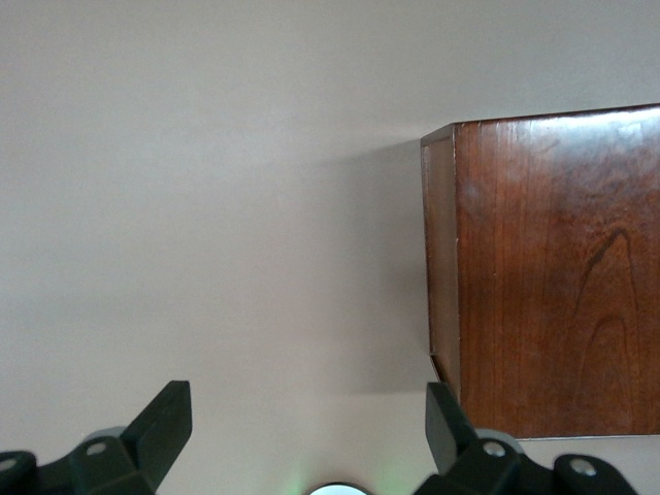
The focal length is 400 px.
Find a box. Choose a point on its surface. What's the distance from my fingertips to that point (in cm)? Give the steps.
Where the fingertips would meet: at (308, 403), depth ≈ 16.4 cm
Box: at (557, 278), depth ≈ 40.3 cm
Ahead = object depth − fingertip depth = 40.3 − 16.4 = 23.9 cm
Right of the fingertips ≈ 23.8 cm
Down from the fingertips ≈ -3.5 cm
Straight-line distance = √(ahead² + right² + down²) = √(23.9² + 23.8² + (-3.5)²) = 33.9 cm
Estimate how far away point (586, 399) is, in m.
0.428
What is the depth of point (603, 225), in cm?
38.9
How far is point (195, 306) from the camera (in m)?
0.665
